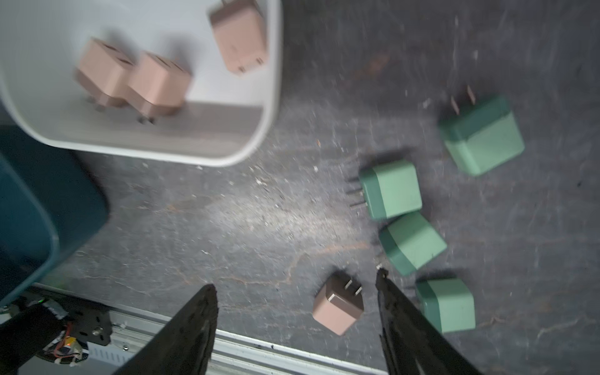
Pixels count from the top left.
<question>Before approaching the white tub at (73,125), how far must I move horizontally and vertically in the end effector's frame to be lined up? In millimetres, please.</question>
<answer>Left 220 mm; up 43 mm</answer>
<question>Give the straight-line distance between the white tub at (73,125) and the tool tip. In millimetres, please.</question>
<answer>Roughly 266 mm</answer>
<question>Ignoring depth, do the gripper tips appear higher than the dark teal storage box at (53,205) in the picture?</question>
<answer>No</answer>
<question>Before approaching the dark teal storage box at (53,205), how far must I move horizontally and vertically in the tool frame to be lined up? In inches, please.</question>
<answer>Left 10.2 in; down 1.2 in</answer>
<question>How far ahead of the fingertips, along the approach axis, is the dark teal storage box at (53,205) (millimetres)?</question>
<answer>Roughly 125 mm</answer>
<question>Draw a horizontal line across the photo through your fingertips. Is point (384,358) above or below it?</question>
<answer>Below</answer>
